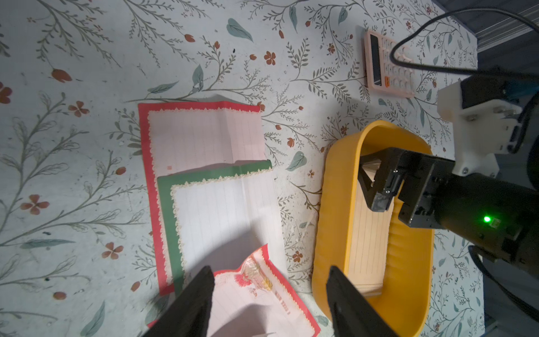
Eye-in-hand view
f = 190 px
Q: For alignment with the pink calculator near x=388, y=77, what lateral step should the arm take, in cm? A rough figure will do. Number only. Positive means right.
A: 19
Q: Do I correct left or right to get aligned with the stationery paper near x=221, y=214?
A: left
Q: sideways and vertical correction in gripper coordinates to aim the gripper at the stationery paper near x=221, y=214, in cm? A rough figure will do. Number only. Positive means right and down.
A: (-5, 4)
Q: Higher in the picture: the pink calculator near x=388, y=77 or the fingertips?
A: the pink calculator near x=388, y=77
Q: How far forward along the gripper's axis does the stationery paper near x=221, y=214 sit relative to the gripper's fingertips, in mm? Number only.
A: 92
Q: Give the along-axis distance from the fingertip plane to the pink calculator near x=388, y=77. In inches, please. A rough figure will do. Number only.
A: 11
